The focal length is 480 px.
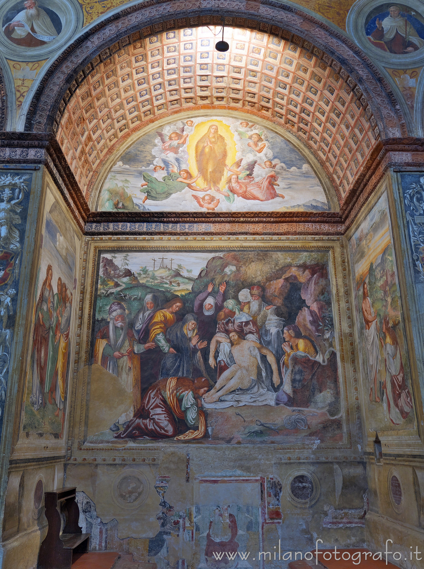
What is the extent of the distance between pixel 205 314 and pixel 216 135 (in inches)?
195

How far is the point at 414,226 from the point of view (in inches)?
344

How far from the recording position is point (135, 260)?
11.7m

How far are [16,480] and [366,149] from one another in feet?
30.5

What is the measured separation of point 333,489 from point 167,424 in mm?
3773

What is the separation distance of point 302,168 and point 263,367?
17.8 feet

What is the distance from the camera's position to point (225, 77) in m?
12.2

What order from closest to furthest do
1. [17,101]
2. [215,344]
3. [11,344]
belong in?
[11,344]
[17,101]
[215,344]

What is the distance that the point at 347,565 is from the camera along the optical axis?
857 cm

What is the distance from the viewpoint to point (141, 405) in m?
10.6

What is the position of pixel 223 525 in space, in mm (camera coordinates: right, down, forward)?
(241, 4936, 9773)

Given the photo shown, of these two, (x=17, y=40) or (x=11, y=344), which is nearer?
(x=11, y=344)

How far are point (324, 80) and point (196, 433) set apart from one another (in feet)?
27.9

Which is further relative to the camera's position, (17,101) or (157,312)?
(157,312)

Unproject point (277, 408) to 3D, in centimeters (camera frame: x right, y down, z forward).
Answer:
(148, 276, 1064)

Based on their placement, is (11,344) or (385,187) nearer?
(11,344)

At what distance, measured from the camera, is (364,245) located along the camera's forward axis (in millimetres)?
10555

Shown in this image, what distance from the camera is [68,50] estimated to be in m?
9.76

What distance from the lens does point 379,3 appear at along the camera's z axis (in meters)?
10.3

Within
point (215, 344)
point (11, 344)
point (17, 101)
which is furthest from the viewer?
point (215, 344)

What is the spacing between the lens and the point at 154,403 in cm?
1062

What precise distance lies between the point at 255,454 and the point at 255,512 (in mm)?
1136

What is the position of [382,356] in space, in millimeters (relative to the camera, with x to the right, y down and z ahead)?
(3369, 1430, 9406)
